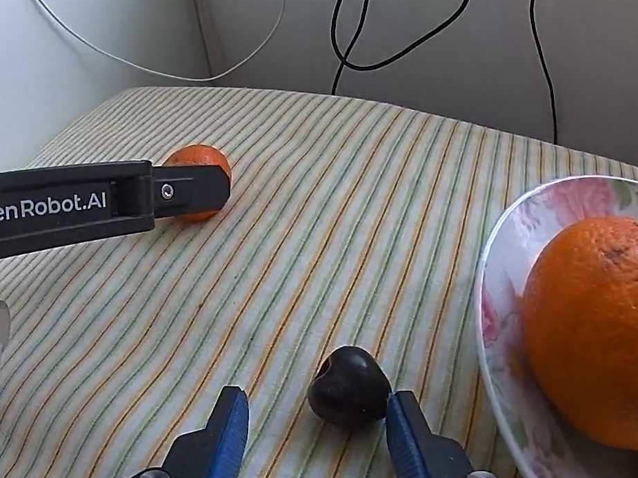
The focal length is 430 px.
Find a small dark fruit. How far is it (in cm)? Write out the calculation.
Location: (347, 387)
Endpoints: (334, 426), (371, 355)
Size in pixels = √((371 − 334)² + (426 − 355)²) = 80 px
Real size ≈ 2.4 cm
Depth = focal length × real size / size in pixels = 430 × 2.4 / 80 = 12.9 cm
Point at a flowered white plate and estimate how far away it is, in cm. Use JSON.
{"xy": [499, 299], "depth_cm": 12.3}
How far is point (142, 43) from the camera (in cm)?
36.6
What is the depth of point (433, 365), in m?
0.143
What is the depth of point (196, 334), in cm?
16.2
